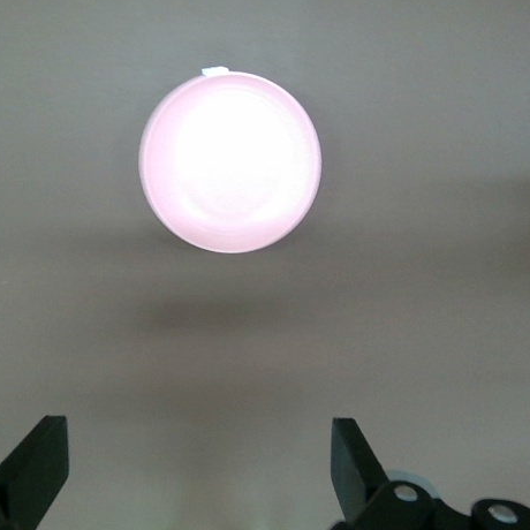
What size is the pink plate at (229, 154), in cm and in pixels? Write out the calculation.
True size ≈ 20.0 cm
Edge pixels: (139, 163), (320, 163)
Size in pixels = 320 - 139 = 181 px
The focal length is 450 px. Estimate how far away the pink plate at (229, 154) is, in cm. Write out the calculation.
Depth = focal length × true size / size in pixels = 450 × 20.0 / 181 = 49.7 cm
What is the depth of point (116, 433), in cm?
60.0
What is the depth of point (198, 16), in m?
0.478
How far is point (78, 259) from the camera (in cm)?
53.9
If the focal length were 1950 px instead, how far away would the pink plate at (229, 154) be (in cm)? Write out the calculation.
Depth = focal length × true size / size in pixels = 1950 × 20.0 / 181 = 215.5 cm
